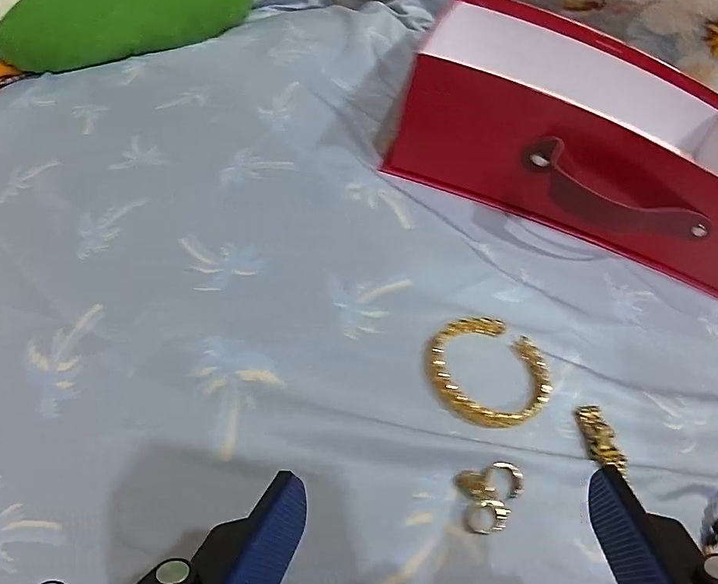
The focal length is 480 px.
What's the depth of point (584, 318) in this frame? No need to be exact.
Approximately 26 cm
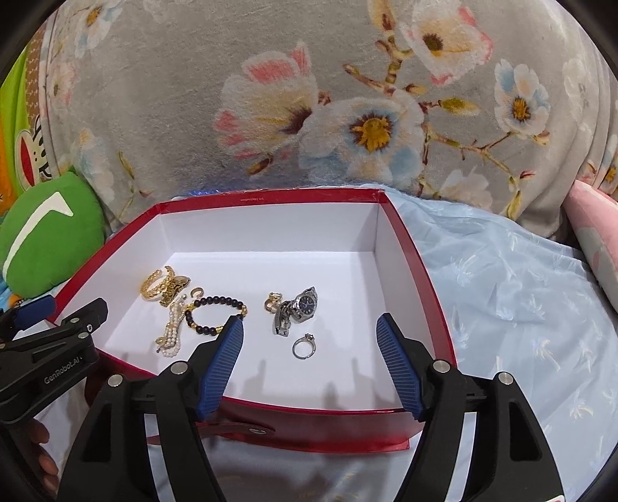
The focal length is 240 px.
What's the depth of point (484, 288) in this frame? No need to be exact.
Approximately 25 cm
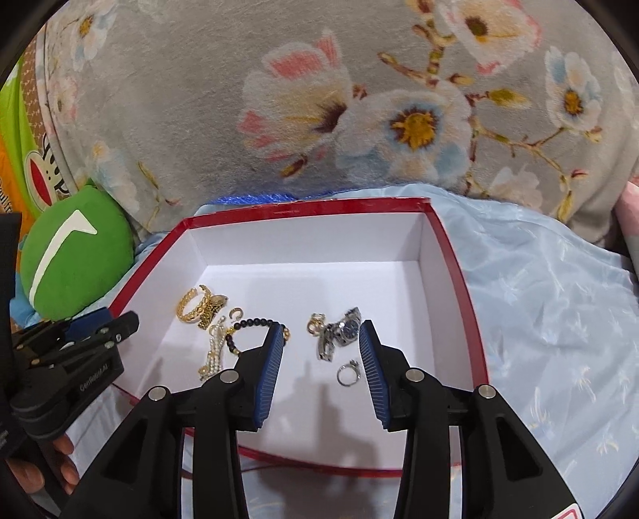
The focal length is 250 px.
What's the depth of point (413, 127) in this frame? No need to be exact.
Approximately 29 cm
